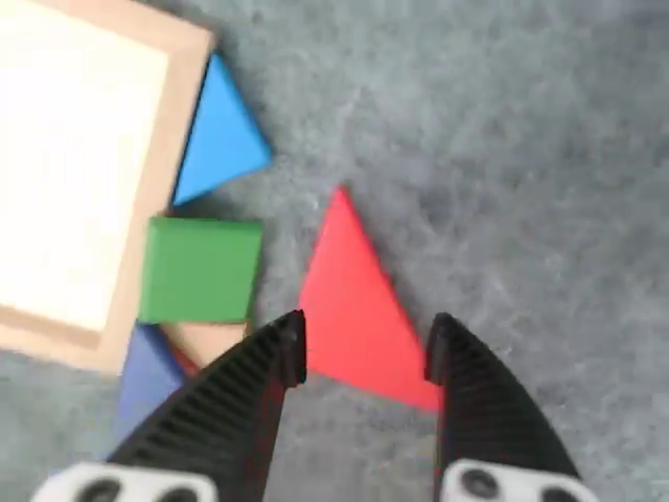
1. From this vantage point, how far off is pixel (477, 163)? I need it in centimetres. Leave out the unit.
16.0
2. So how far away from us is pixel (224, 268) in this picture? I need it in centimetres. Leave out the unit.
16.0
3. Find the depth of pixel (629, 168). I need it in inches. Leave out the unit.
6.4
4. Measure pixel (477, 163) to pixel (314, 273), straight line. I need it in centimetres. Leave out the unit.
6.7
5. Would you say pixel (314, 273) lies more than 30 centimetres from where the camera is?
no
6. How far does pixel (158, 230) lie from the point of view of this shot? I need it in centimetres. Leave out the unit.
14.9
